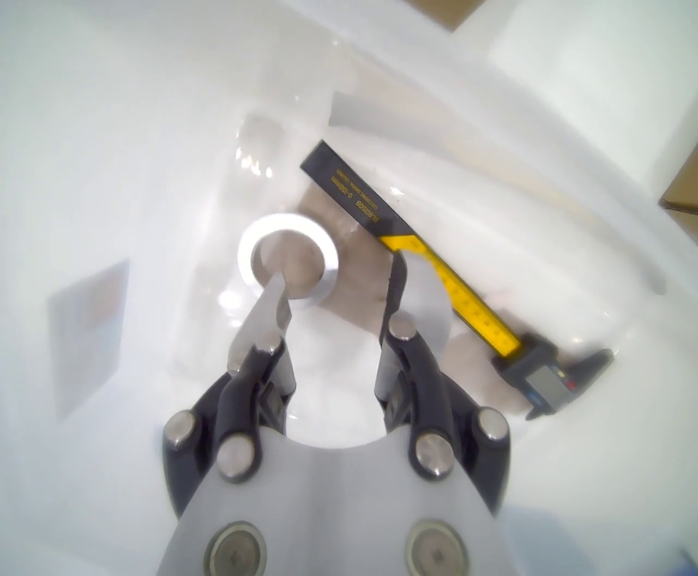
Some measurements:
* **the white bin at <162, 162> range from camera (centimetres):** 13
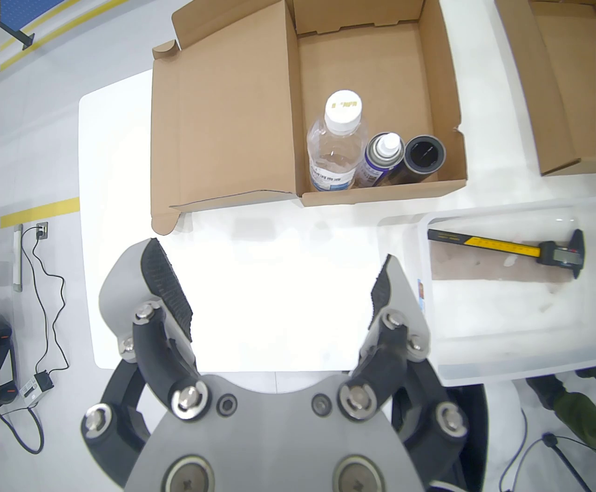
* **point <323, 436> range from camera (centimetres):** 5
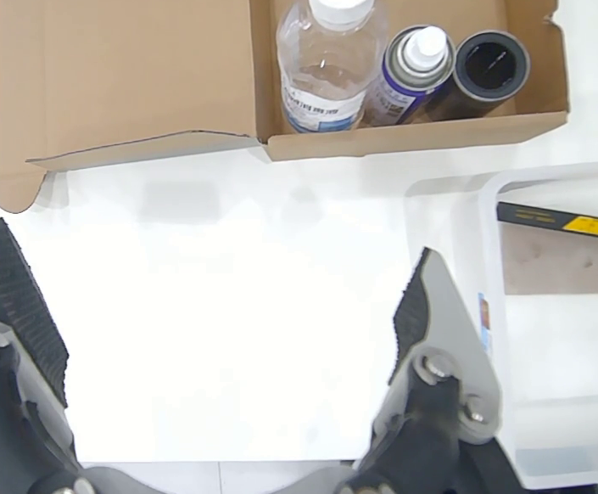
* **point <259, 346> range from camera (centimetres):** 37
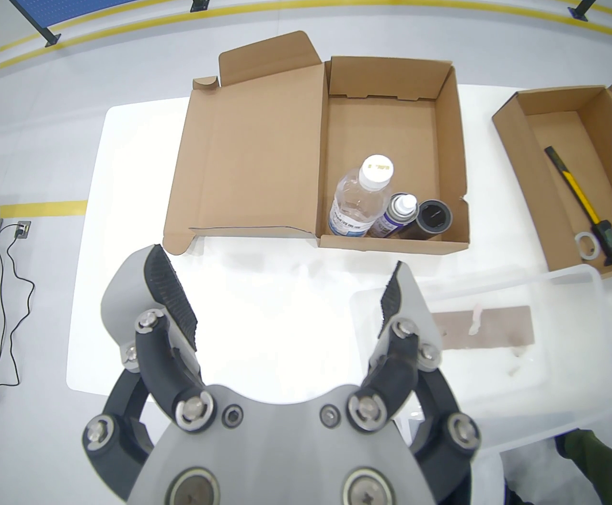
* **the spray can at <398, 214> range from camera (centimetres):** 30
